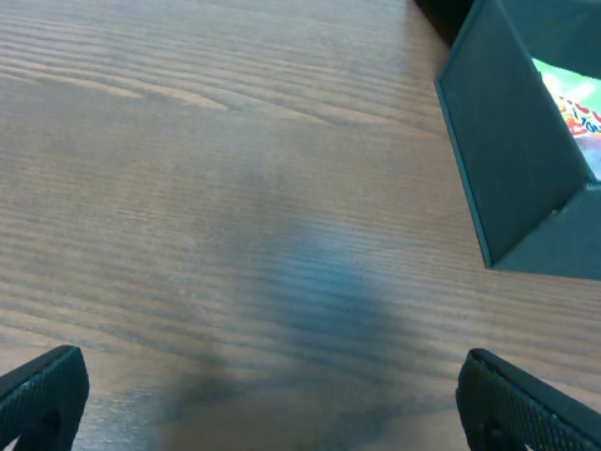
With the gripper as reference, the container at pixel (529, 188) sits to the right.
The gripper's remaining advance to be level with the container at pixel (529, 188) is 12.8 cm.
